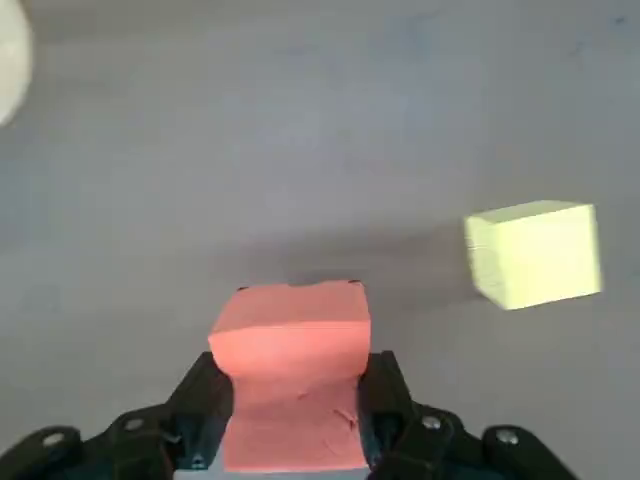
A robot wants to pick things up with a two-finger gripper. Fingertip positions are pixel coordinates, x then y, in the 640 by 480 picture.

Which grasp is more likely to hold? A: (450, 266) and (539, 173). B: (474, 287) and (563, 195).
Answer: B

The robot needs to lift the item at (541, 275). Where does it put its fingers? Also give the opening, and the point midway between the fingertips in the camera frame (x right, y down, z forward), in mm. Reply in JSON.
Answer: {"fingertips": [[519, 310], [525, 189]], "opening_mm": 89, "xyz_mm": [145, 5, 280]}

